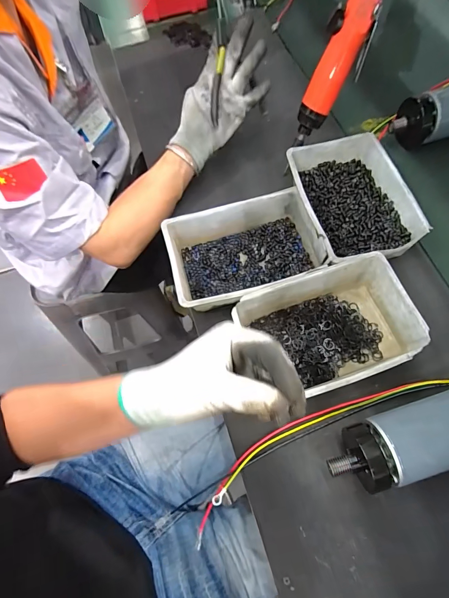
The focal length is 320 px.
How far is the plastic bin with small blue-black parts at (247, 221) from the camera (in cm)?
45.2
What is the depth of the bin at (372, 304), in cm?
40.2
